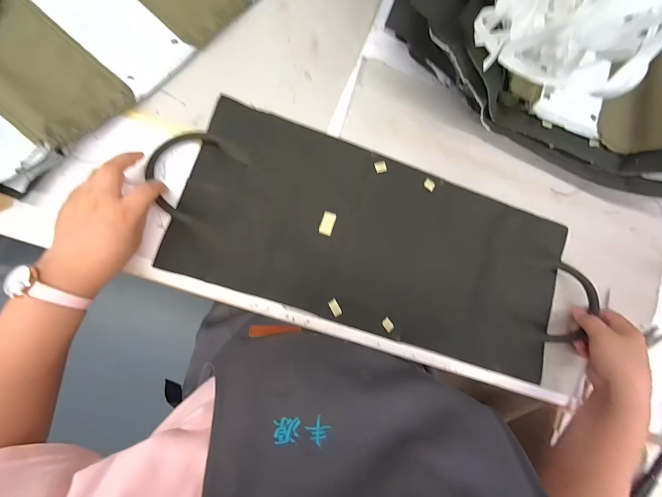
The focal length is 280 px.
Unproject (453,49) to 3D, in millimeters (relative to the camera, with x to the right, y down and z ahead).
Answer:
(133, -217, 311)

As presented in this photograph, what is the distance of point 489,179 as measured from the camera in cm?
43.1

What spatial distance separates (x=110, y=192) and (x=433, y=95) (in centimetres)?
40.9

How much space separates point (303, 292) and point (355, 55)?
338 millimetres

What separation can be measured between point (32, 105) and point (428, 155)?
1.578 ft

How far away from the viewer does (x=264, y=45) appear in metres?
0.383

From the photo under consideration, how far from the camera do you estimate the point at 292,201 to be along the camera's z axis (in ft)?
1.190

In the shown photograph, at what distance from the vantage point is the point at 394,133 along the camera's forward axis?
1.294 ft

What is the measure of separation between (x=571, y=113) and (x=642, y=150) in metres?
0.105

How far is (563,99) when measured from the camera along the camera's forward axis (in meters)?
0.383

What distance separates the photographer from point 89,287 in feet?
0.932

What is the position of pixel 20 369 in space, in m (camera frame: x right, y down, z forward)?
(-0.265, 0.103, 0.243)

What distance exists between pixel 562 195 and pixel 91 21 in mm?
677

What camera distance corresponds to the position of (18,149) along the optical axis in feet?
1.048

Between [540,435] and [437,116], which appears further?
[540,435]

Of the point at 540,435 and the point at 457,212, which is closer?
the point at 457,212

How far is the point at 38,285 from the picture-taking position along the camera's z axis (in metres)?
0.256

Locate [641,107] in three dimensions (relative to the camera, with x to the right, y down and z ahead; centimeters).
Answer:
(44.0, -20.0, 40.3)

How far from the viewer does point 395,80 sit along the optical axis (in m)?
0.401

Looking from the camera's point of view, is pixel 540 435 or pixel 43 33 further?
pixel 540 435

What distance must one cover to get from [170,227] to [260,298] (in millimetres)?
139
